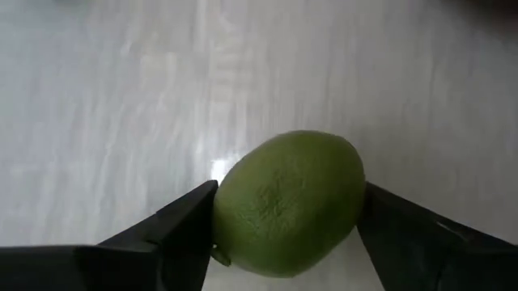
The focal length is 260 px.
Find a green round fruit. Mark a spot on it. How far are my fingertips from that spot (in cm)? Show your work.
Where the fingertips would meet: at (285, 194), depth ≈ 11.0 cm
Green round fruit: at (288, 200), depth ≈ 7.8 cm
Ahead = object depth - fingertip depth = 7.8 - 11.0 = -3.2 cm
Right of the fingertips ≈ -0.2 cm
Down from the fingertips ≈ -0.3 cm
Total distance = √(ahead² + right² + down²) = √((-3.2)² + (-0.2)² + (-0.3)²) = 3.2 cm
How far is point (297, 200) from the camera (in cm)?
7.8
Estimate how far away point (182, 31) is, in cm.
13.7
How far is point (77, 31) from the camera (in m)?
0.142
